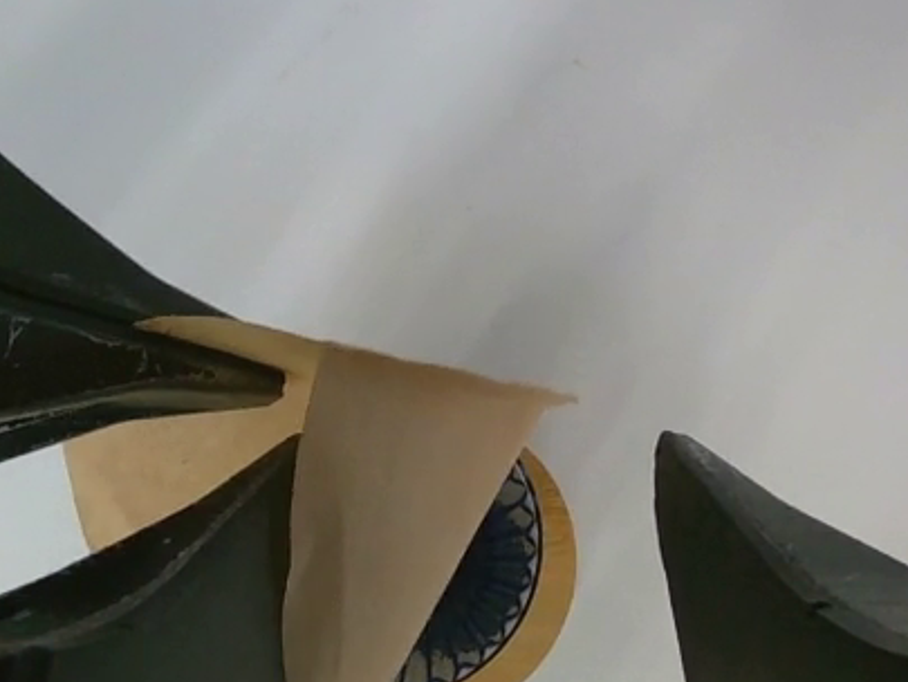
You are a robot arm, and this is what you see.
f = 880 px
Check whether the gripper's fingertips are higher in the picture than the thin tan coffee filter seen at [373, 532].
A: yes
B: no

A

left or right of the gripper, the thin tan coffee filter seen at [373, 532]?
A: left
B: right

A

